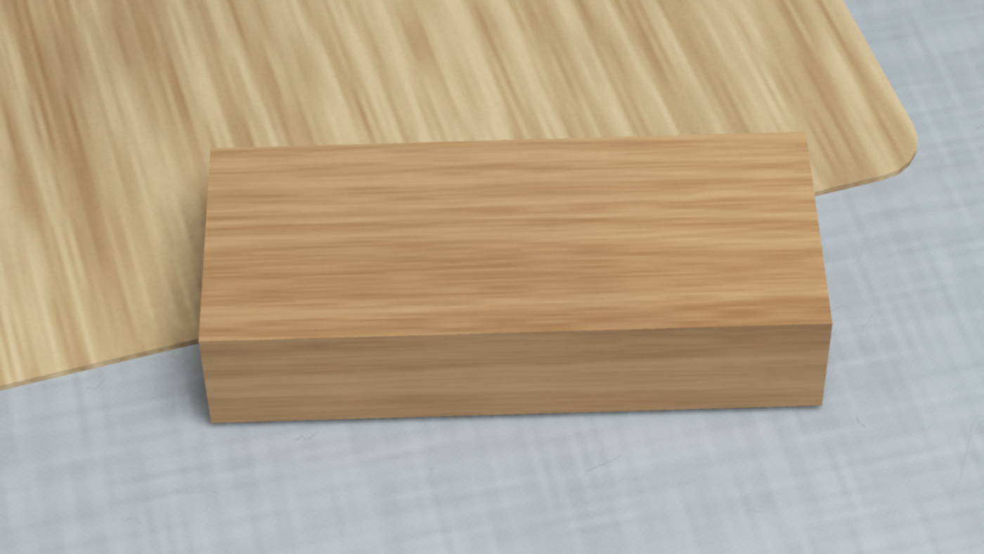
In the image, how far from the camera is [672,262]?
1.639ft

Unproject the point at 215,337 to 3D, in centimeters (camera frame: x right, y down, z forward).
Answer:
(-5.1, 1.1, 48.9)

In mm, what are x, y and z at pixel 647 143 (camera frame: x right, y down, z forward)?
(30, -26, 520)

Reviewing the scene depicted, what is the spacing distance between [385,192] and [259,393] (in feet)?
0.150

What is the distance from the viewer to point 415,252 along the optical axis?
0.502 m

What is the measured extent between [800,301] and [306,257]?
0.304ft

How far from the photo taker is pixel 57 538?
0.492 metres

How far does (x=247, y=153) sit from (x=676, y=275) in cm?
8.8

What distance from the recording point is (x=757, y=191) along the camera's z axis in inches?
20.12

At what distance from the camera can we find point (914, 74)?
1.861ft

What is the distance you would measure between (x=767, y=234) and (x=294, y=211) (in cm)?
9.0

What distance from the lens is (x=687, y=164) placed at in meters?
0.516

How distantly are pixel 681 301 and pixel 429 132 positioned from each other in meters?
0.086

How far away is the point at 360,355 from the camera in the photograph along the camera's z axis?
493mm

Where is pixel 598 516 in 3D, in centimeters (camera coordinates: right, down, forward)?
(2.0, 4.4, 49.4)

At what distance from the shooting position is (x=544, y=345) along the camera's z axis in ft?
1.615

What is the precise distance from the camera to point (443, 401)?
1.654ft

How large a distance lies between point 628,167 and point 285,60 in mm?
93
